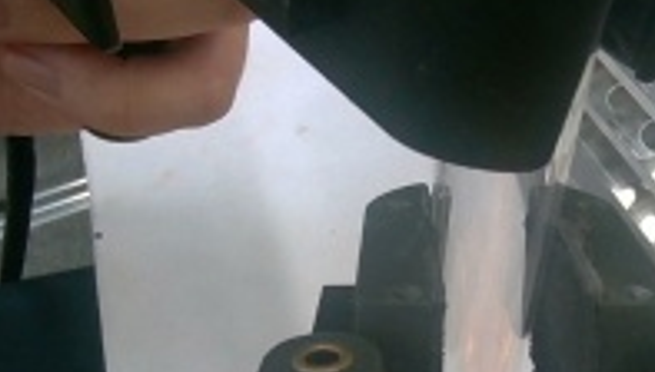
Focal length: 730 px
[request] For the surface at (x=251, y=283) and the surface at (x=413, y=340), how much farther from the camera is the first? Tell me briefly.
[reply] by 222 mm
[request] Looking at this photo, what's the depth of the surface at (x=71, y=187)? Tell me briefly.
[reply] Looks like 1355 mm.
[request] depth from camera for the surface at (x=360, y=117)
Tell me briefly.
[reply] 356 mm, roughly.
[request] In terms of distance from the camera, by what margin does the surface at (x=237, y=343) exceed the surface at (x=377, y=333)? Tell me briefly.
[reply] Approximately 202 mm.
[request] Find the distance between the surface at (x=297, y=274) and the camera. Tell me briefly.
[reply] It's roughly 297 mm from the lens.
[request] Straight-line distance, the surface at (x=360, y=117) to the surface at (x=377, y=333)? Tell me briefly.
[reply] About 282 mm.
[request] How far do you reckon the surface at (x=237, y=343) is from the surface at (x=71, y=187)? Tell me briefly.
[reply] Around 1152 mm, point to point.
